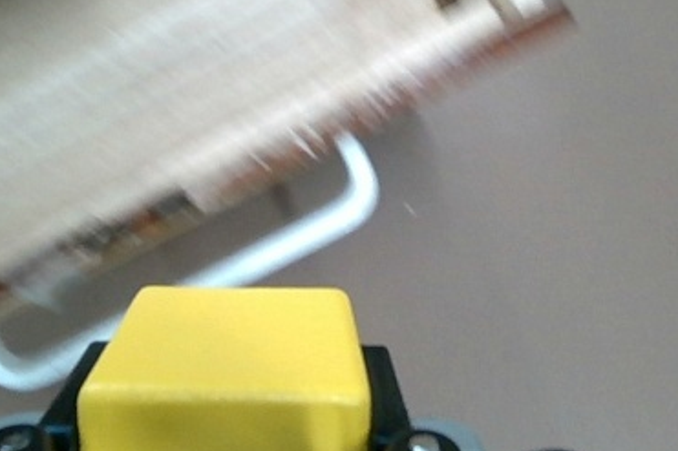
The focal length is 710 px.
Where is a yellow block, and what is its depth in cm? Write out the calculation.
Location: (225, 398)
Edges: (79, 424), (368, 424)
Apparent span = 368 - 79 = 289 px
Actual span: about 4.8 cm
Depth = focal length * actual span / apparent span = 710 * 4.8 / 289 = 11.8 cm
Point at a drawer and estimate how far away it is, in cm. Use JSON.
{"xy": [75, 73], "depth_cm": 29.5}
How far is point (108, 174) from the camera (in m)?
0.294
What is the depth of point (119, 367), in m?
0.126
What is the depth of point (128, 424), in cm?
11.7
